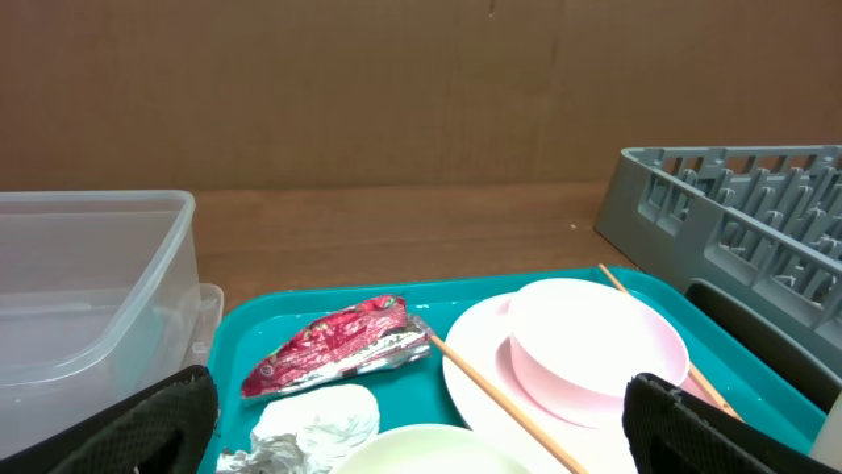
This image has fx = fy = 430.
Tell me, which is farther from the gripper's fingertips: the chopstick at (697, 377) or the white bowl at (416, 448)? Format: JSON -> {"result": "chopstick"}
If the robot picked up the chopstick at (697, 377), would it need to carry it left or right to reach the teal tray at (411, 390)? Format: JSON -> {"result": "left"}
